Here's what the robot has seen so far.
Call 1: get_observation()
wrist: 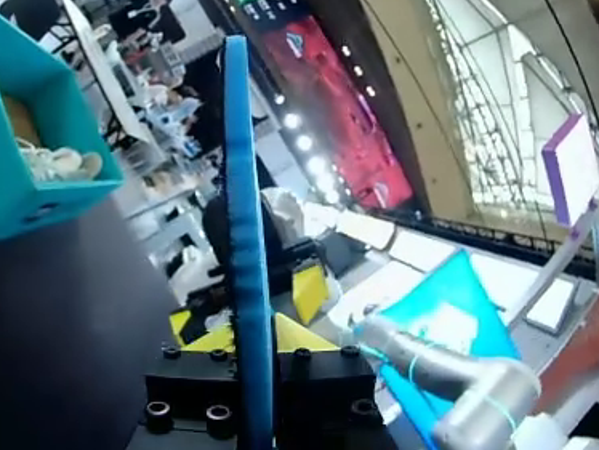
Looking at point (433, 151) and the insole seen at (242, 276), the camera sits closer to the insole seen at (242, 276).
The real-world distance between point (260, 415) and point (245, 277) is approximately 0.1ft.
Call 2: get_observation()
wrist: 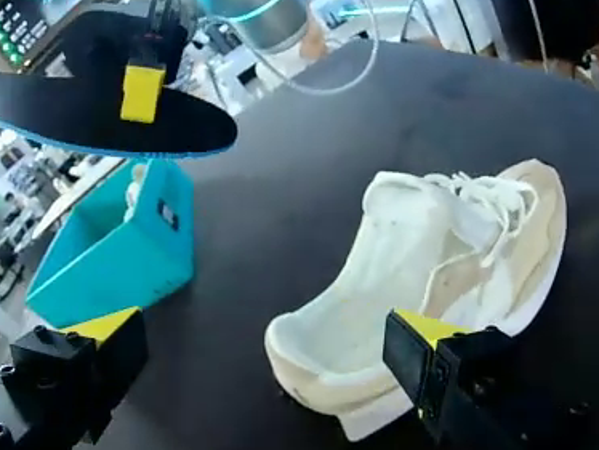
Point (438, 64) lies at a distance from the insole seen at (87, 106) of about 2.1ft.
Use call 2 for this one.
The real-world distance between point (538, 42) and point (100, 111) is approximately 8.0ft.
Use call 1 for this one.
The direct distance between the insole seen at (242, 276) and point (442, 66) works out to 21.0ft.
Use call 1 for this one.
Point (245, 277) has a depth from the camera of 0.2ft.
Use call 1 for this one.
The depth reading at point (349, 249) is 20.7ft.
